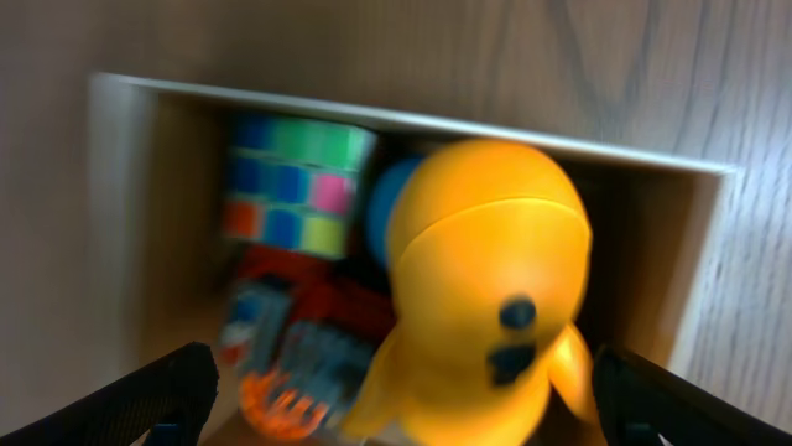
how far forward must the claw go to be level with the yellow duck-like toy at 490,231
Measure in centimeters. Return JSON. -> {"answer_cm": 1.7}
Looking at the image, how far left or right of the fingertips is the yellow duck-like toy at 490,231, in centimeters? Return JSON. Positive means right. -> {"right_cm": 2.3}
